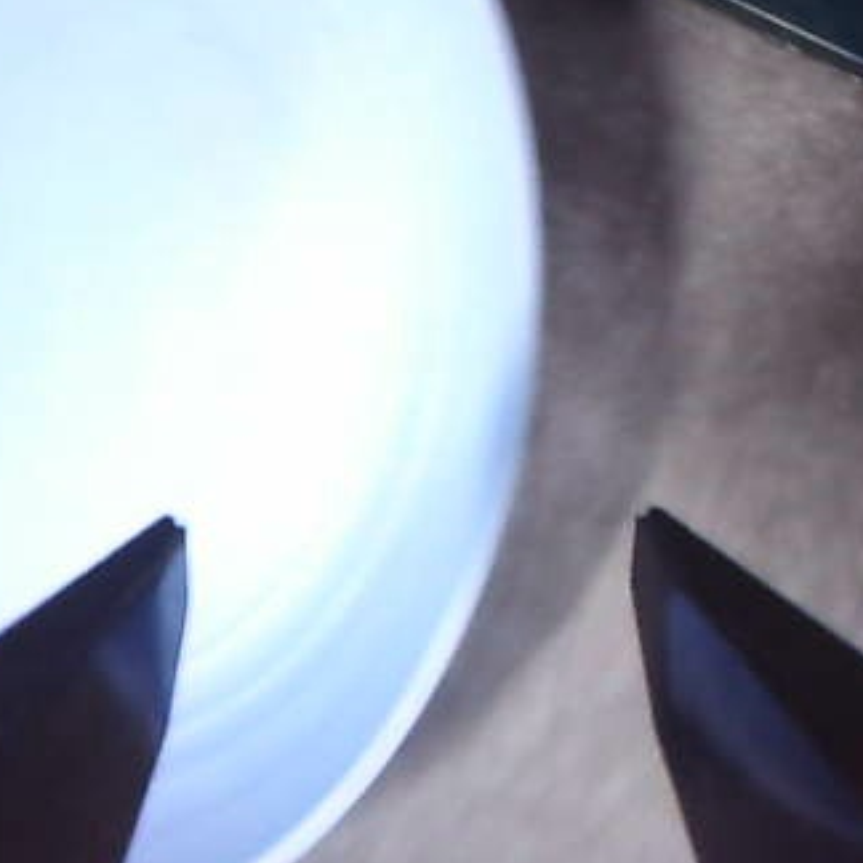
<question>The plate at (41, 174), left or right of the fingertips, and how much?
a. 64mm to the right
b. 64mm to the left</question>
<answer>b.</answer>
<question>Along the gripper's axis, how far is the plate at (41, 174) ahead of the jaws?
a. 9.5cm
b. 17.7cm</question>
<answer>a.</answer>
